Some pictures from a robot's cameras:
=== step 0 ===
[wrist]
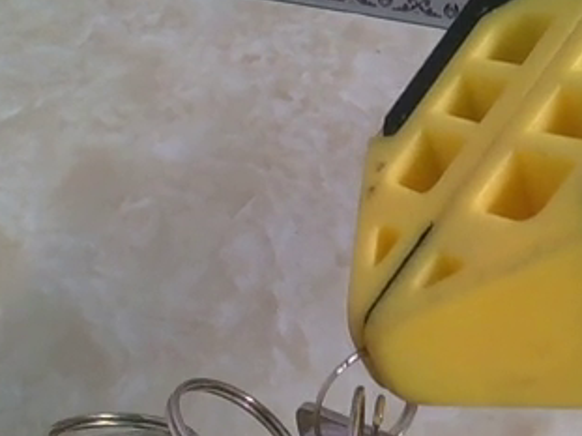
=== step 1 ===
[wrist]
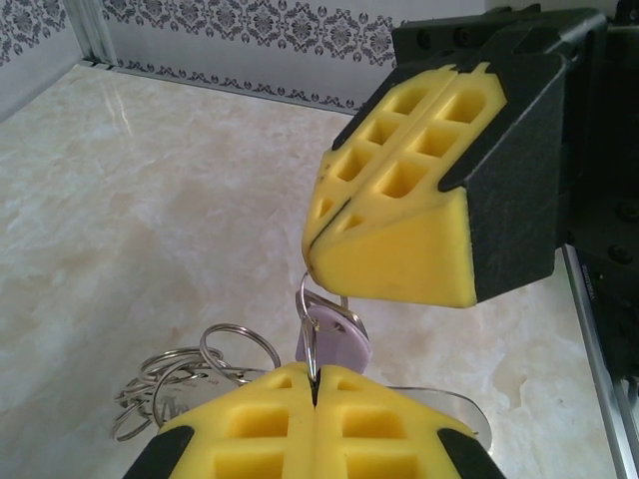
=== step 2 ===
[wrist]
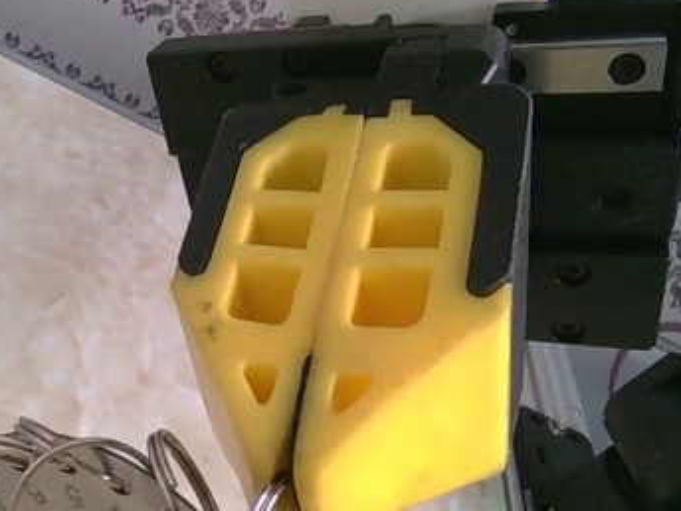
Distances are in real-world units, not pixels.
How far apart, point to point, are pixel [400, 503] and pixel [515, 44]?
8.8 centimeters.

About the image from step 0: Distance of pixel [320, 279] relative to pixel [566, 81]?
30.7 centimeters.

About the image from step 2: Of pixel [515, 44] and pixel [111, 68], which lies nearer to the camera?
Pixel [515, 44].

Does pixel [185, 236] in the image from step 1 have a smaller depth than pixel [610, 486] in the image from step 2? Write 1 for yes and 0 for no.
1

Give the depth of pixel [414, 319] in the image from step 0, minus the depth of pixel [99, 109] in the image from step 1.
-44.6 centimeters.

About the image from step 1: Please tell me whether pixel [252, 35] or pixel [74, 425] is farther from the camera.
Pixel [252, 35].

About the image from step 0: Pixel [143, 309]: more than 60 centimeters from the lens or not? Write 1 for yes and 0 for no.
0

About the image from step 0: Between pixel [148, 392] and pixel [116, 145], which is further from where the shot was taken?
Pixel [116, 145].

